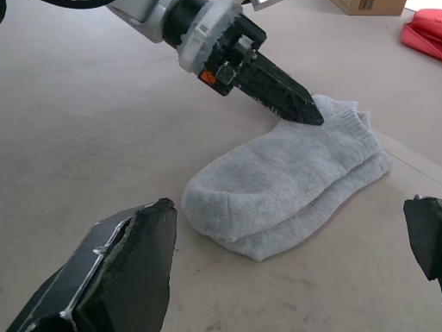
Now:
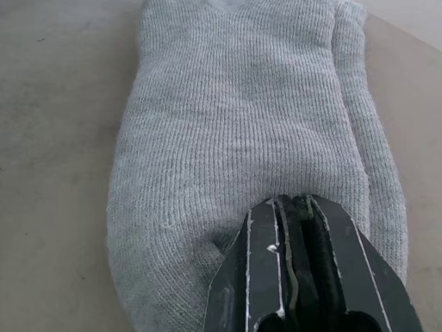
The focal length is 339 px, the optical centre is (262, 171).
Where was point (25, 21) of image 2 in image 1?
[75, 107]
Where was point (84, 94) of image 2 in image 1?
[121, 150]
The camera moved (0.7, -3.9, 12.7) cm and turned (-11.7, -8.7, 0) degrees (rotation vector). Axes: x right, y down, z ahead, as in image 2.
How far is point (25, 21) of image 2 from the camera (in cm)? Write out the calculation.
Same point in image 1: (75, 107)
Lens distortion: too large to triangulate
Estimated depth ≈ 18.6 cm
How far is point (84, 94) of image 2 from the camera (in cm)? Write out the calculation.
Same point in image 1: (121, 150)
Lens distortion: small
Corrected for the turn = (121, 150) rotated by (11.7, 8.7, 0) degrees = (175, 81)
Shift in x = 175 − 84 = 91 px
Pixels from centre = 175 − 262 = -87 px
Depth = (focal length × move right − pixels from centre × move ahead) / shift = (339 × 0.7 − (-87) × 12.7) / 91 = (237.3 − (-1104.9)) / 91 = 1342.2 / 91 = 14.7 cm
